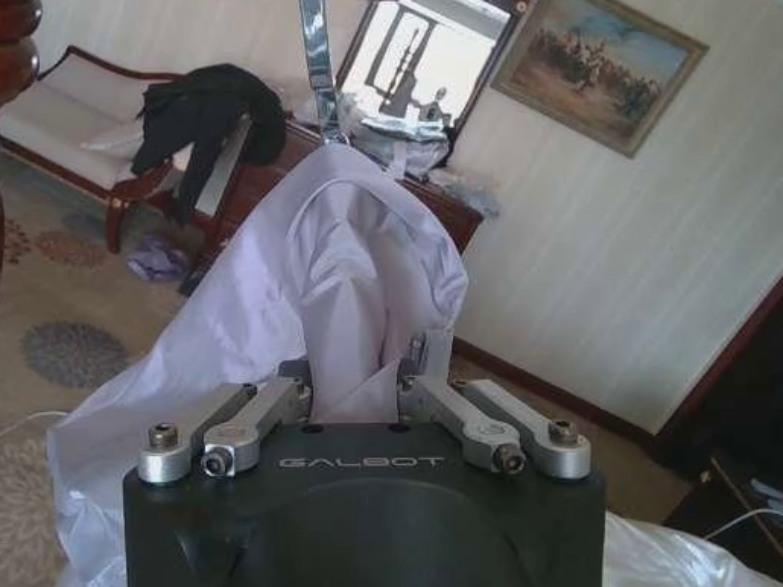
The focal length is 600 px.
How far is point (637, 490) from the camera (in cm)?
296.5
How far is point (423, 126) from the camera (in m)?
3.035
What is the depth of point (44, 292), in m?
2.343
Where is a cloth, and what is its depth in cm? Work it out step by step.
Pixel: (195, 108)
Opposite edges: (139, 174), (266, 85)
Apparent size = sqrt((266 - 139)^2 + (174 - 85)^2) = 155 px
Actual size: about 70.0 cm
Distance from the camera = focal length * actual size / apparent size = 600 * 70.0 / 155 = 271.0 cm
